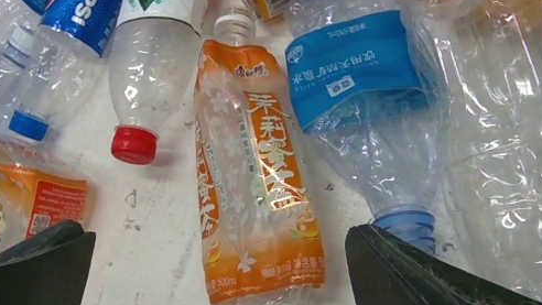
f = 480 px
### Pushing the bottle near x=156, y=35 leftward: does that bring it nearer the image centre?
No

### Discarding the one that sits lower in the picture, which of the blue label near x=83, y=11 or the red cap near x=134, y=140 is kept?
The blue label

